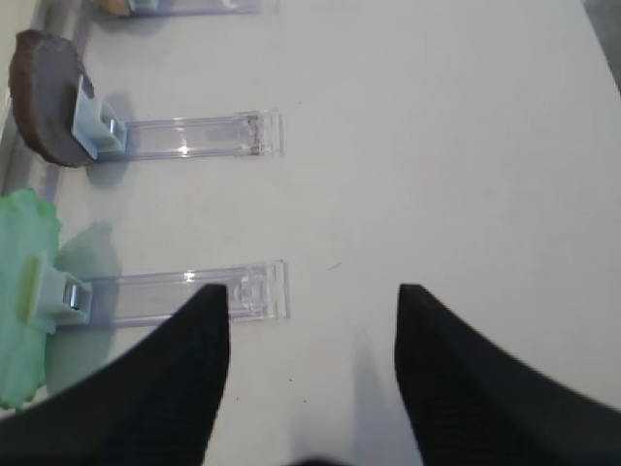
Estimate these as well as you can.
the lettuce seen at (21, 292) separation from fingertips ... 21.3 centimetres
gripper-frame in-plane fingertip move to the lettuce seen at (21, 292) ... 15.9 centimetres left, 6.6 centimetres down
